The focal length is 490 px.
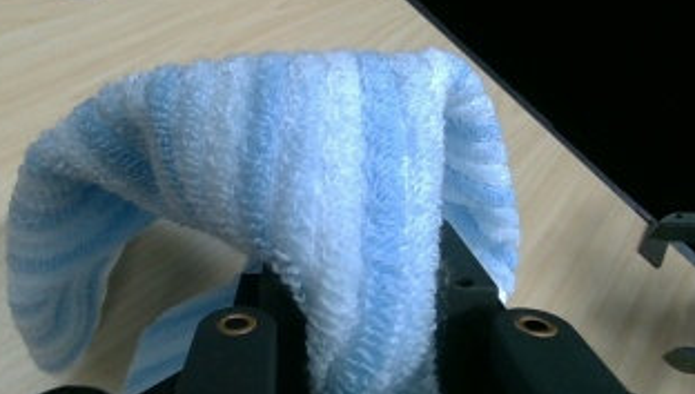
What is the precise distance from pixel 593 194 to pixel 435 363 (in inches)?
15.39

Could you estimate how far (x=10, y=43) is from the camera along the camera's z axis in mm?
279

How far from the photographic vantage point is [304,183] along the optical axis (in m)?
0.081

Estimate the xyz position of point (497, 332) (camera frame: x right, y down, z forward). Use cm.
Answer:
(2.2, 2.0, 7.3)

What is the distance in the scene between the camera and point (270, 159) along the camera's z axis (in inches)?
3.27

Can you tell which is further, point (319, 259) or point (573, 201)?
point (573, 201)

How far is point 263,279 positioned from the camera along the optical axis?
0.085m

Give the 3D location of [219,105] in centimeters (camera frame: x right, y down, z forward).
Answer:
(-2.3, -1.6, 8.7)

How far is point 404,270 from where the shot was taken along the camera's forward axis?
0.079m

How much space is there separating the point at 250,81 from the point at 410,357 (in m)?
0.055

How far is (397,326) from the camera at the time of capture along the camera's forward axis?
0.077m

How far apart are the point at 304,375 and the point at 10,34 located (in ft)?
1.017

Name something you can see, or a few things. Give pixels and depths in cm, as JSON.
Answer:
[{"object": "towel", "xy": [310, 174], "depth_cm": 8.1}]

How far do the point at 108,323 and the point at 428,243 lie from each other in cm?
19.4

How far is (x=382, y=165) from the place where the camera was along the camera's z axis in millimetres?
83

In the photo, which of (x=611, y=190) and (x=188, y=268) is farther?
(x=611, y=190)

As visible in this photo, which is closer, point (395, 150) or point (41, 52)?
point (395, 150)

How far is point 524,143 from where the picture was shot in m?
0.422
